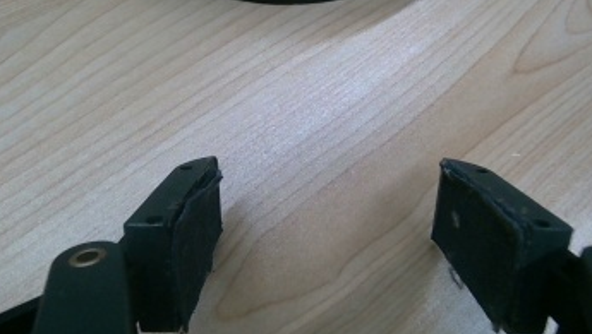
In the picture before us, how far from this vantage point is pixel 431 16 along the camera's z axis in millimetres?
142

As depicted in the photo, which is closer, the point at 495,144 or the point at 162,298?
the point at 162,298

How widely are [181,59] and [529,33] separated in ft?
0.426

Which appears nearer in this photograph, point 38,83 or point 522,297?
point 522,297

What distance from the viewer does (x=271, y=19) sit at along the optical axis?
14.0cm

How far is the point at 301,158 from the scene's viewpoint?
0.118 m

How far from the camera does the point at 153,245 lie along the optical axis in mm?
65

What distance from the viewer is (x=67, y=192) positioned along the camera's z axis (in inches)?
4.40

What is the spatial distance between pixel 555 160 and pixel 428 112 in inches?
1.66

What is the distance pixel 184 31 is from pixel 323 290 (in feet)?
0.340

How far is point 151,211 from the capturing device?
69 mm

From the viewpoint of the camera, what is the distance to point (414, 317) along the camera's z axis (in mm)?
100

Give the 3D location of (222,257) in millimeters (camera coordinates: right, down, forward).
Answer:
(-21, 26, 105)

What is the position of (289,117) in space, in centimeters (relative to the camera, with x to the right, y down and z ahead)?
(-0.2, -1.7, 12.3)

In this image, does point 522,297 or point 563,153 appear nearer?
point 522,297

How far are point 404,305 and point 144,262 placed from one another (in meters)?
0.069

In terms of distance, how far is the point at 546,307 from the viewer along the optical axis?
2.66 inches

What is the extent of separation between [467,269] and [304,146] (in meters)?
0.059

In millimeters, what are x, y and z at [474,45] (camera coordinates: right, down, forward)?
(66, -45, 136)

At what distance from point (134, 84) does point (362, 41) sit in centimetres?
8.3

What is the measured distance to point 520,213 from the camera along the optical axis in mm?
67
